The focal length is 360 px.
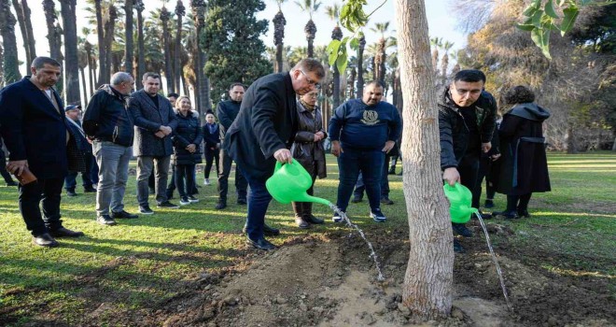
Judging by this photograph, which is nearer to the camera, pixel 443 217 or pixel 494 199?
pixel 443 217

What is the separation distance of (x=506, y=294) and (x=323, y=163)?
2639mm

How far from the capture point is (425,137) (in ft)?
6.90

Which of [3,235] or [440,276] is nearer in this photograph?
[440,276]

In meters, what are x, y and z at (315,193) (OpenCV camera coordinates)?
(0.13, 0.58, 6.94)

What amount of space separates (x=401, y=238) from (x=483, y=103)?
164 cm

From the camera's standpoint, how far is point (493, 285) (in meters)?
2.63

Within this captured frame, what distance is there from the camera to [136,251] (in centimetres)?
343

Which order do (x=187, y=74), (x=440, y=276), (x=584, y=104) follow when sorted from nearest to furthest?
1. (x=440, y=276)
2. (x=584, y=104)
3. (x=187, y=74)

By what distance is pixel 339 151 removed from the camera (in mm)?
4617

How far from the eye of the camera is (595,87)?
80.9 ft

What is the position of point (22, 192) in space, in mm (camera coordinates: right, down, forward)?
(-2745, 283, 3471)

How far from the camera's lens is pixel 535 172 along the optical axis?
4.71 metres

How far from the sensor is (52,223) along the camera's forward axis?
151 inches

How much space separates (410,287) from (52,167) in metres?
3.51

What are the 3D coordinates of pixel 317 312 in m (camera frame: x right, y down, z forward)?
(0.06, 0.94, 2.27)

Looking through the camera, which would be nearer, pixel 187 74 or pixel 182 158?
pixel 182 158

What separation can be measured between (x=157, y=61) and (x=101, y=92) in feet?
122

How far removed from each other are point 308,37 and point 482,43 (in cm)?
1366

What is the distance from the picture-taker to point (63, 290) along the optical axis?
8.51ft

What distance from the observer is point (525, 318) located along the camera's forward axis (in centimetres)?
221

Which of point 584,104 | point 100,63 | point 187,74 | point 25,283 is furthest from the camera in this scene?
point 187,74

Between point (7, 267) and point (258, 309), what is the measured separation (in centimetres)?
227
